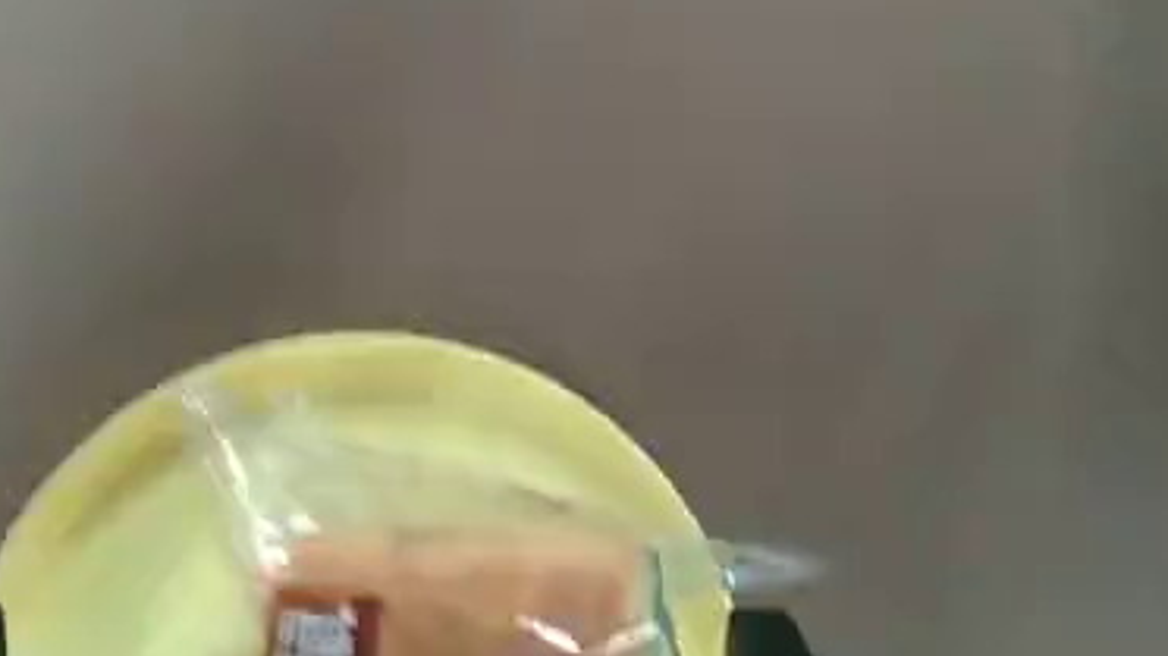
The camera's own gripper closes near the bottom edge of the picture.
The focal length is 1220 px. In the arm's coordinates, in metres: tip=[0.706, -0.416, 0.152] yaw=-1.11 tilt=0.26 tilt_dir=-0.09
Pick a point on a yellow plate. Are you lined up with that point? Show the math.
Yellow plate: at (114, 582)
Spot straight below the gripper: (334, 491)
Error right in the image ~ -0.053 m
Error up in the image ~ -0.021 m
Image right, in the arm's axes = (cos(yaw), sin(yaw)) = (cos(-1.11), sin(-1.11)) = (0.445, -0.896)
Image up, in the arm's axes = (-sin(yaw), cos(yaw)) = (0.896, 0.445)
Move = error right * image right + error up * image up = -0.053 * (0.445, -0.896) + (-0.021) * (0.896, 0.445) = (-0.042, 0.038) m
New position = tip + move = (0.706, -0.416) + (-0.042, 0.038) = (0.664, -0.378) m
Distance to move = sqrt((-0.042)**2 + 0.038**2) = 0.057 m
Lined up (within 0.02 m)? 0.057 >= 0.02, so no
